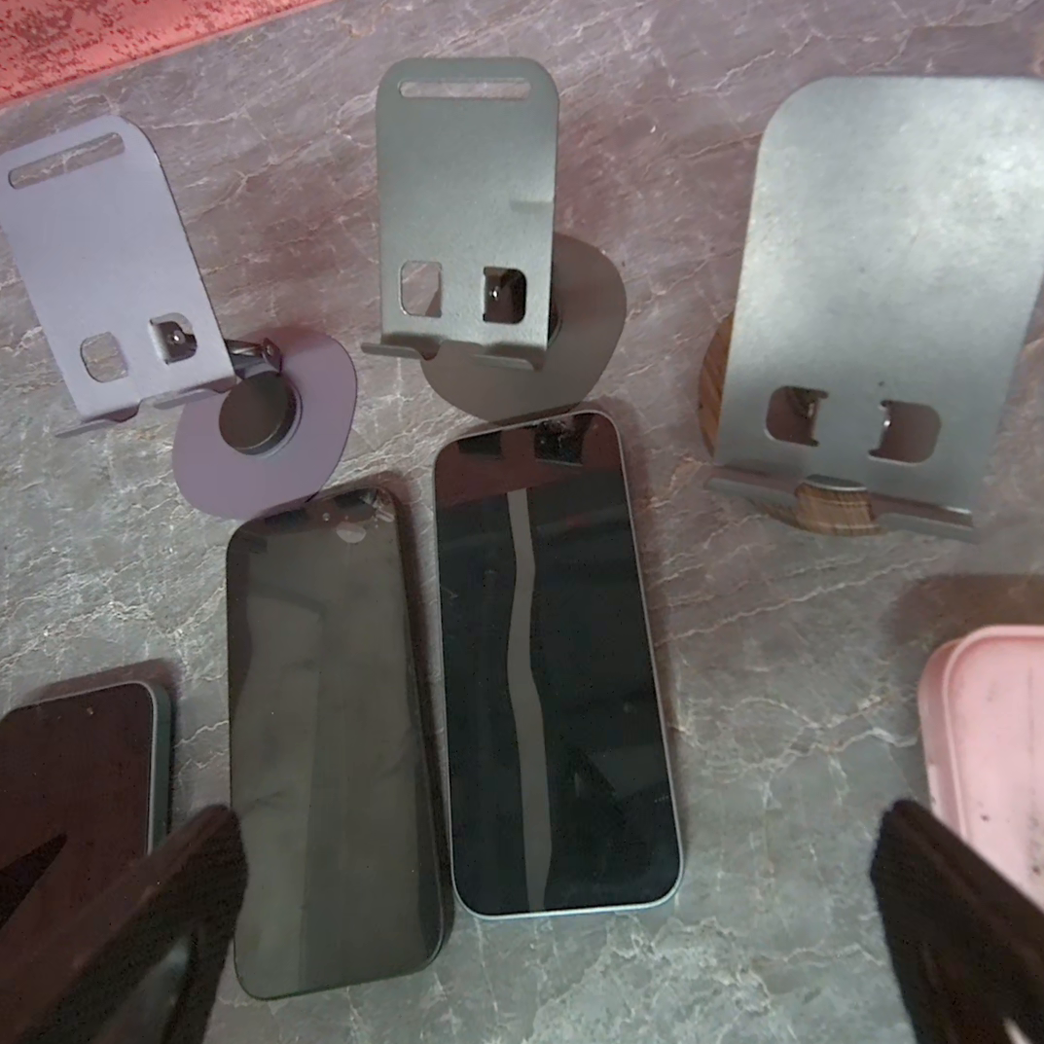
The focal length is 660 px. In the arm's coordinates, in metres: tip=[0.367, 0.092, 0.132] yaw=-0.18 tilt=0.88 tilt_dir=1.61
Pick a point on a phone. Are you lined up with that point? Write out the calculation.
Phone: pixel (563, 810)
Where the gripper would land if it went straight down: (636, 800)
Error right in the picture ≈ -0.023 m
Error up in the picture ≈ -0.003 m
Picture right, in the arm's axes = (cos(yaw), sin(yaw)) = (cos(-0.18), sin(-0.18)) = (0.984, -0.179)
Picture up, in the arm's axes = (-sin(yaw), cos(yaw)) = (0.179, 0.984)
Move = error right · picture right + error up · picture up = -0.023 · (0.984, -0.179) + (-0.003) · (0.179, 0.984) = (-0.023, 0.001) m
Target = tip + move = (0.367, 0.092) + (-0.023, 0.001) = (0.344, 0.093) m
Distance to move = √((-0.023)² + 0.001²) = 0.023 m
Lined up (within 0.02 m)? 0.023 ≥ 0.02, so no
